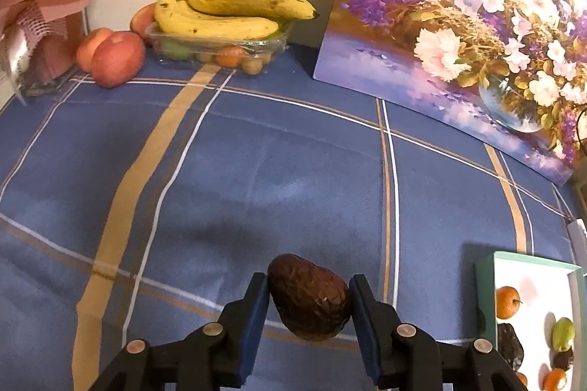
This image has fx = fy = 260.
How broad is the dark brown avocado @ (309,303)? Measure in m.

I'd put it at 0.038 m.

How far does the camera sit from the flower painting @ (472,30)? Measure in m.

The depth is 0.221 m.

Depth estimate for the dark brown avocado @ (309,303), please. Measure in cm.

The dark brown avocado @ (309,303) sits about 9.7 cm away.

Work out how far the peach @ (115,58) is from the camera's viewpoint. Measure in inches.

Its depth is about 8.2 in.

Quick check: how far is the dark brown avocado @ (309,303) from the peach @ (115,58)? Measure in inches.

13.0 in or so.

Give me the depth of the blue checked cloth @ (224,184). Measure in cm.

Depth: 20.9 cm.

